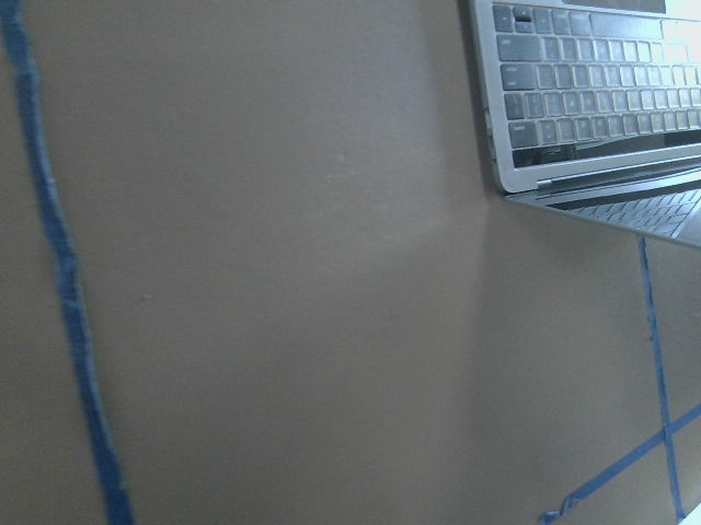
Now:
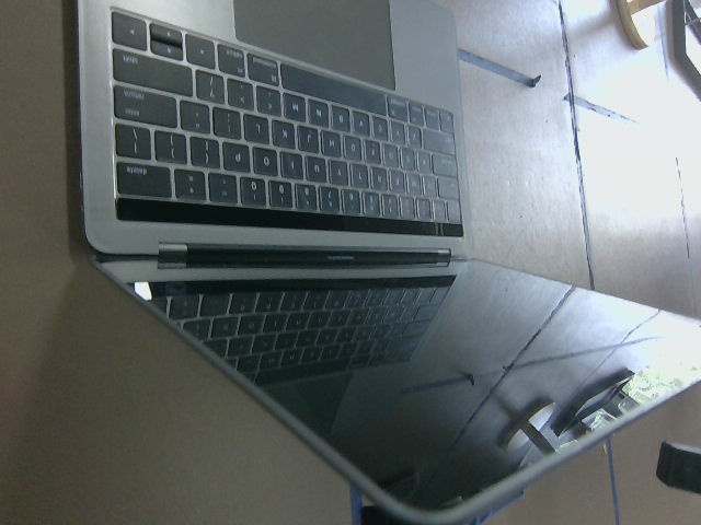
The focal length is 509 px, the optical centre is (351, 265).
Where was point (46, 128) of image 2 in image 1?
[464, 107]
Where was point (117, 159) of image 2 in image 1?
[508, 122]
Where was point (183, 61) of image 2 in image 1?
[533, 33]
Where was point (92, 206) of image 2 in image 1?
[501, 160]
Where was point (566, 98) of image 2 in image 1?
out of view
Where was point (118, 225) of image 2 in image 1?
[515, 171]
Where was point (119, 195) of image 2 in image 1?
[513, 149]
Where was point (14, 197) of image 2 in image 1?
[456, 161]
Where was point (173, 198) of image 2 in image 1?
[540, 144]
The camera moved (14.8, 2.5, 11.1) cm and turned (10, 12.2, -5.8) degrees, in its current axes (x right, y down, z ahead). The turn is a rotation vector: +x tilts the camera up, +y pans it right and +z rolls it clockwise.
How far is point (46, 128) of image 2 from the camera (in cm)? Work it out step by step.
Match in image 1: (464, 107)
Lens distortion: small
With the camera's turn undone = (464, 107) rotated by (-10, -12.2, 5.8) degrees = (362, 209)
Shift in x = 362 - 46 = 316 px
Pixels from centre = 362 - 351 = 11 px
Depth = (focal length * move right - pixels from centre * move ahead) / shift = (509 * 14.8 - 11 * 11.1) / 316 = (7533.2 - 122.1) / 316 = 7411.1 / 316 = 23.5 cm
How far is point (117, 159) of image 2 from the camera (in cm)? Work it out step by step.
Match in image 1: (508, 122)
Lens distortion: small
With the camera's turn undone = (508, 122) rotated by (-10, -12.2, 5.8) degrees = (400, 228)
Shift in x = 400 - 117 = 283 px
Pixels from centre = 400 - 351 = 49 px
Depth = (focal length * move right - pixels from centre * move ahead) / shift = (509 * 14.8 - 49 * 11.1) / 283 = (7533.2 - 543.9) / 283 = 6989.3 / 283 = 24.7 cm
